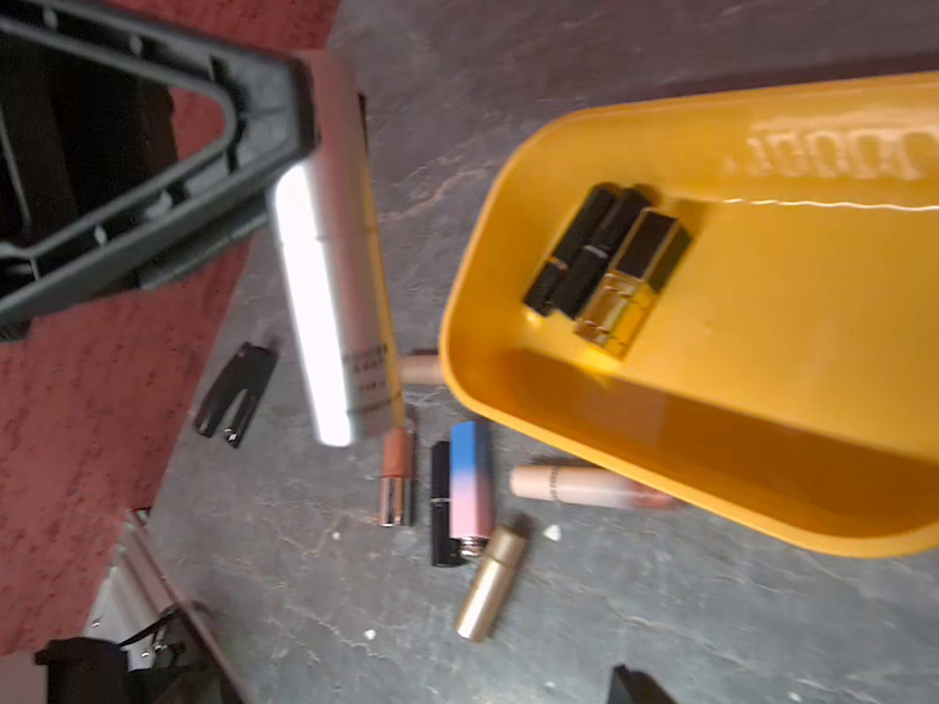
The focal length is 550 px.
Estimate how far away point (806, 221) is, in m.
0.268
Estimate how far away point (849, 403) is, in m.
0.240
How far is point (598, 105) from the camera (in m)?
0.377
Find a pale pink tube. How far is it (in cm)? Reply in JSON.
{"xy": [577, 485], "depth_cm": 30.0}
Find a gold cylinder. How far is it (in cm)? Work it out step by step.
Position in the image: (507, 546)
Endpoints: (469, 639), (512, 530)
Size in pixels = √((512 − 469)² + (639 − 530)²) = 117 px
Actual size ≈ 6.5 cm
Distance from the camera = focal length × actual size ÷ size in pixels = 550 × 6.5 ÷ 117 = 30.6 cm
